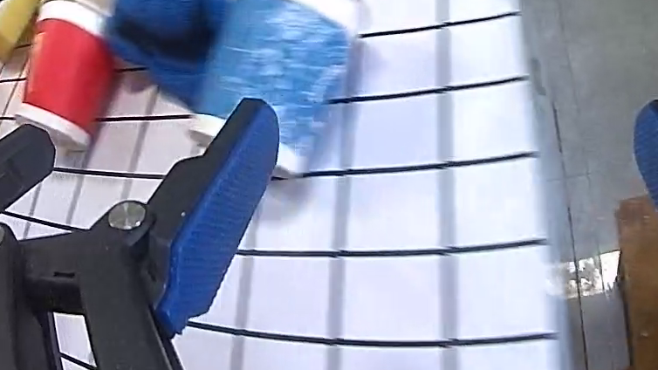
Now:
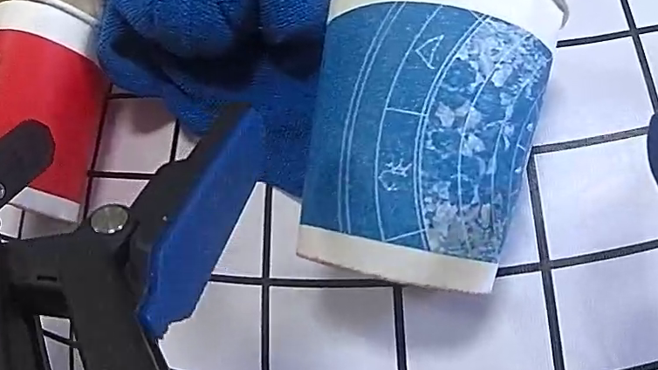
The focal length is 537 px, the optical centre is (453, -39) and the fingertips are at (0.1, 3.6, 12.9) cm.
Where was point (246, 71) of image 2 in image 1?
[197, 48]
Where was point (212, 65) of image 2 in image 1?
[178, 45]
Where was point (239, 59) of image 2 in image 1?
[193, 41]
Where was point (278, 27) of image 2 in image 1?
[213, 18]
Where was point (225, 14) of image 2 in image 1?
[185, 10]
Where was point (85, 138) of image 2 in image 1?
[96, 97]
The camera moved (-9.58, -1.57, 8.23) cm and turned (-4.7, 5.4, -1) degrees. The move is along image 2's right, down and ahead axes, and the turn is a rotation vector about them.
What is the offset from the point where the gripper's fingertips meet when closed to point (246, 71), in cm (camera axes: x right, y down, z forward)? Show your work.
Match in image 1: (197, 48)
Lens distortion: too large to triangulate
Estimated depth ≈ 19.2 cm
Right of the camera ≈ -7.9 cm
Down from the camera ≈ 4.2 cm
From the fingertips = (right, down, depth) − fingertips = (-7.9, 4.2, 19.2) − (0.1, 3.6, 12.9) = (-8.0, 0.6, 6.3) cm
Between the fingers? no
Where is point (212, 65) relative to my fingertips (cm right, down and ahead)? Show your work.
Match in image 1: (178, 45)
Lens distortion: too large to triangulate
Estimated depth ≈ 18.9 cm
Right of the camera ≈ -9.3 cm
Down from the camera ≈ 4.0 cm
From the fingertips = (right, down, depth) − fingertips = (-9.3, 4.0, 18.9) − (0.1, 3.6, 12.9) = (-9.4, 0.4, 6.0) cm
Between the fingers? no
